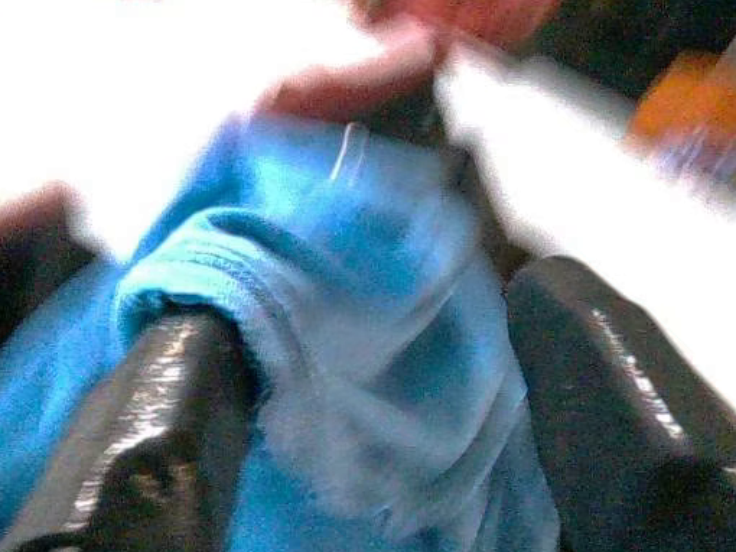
Input: Which is nearer to the camera, would you say: pixel (160, 260) or pixel (694, 529)? Answer in JSON.
Output: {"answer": "pixel (694, 529)"}
Input: What is the distance between the camera and pixel (570, 450) in centimetres? Answer in JSON.
Output: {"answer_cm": 7.8}
Input: Tell me the distance from the viewpoint to pixel (257, 387). Use centimetres. Answer in JSON.
Output: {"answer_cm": 8.1}
Input: Say how far pixel (188, 470) is from pixel (209, 312). Use centimetres. Answer in JSON.
Output: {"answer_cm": 2.2}
Input: Pixel (570, 450) to pixel (257, 387), how far in centimetres? Answer in JSON.
Output: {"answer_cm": 4.2}
Input: Can you estimate how far pixel (199, 333) is from pixel (694, 529) in centimetres? Answer in JSON.
Output: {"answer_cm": 5.8}
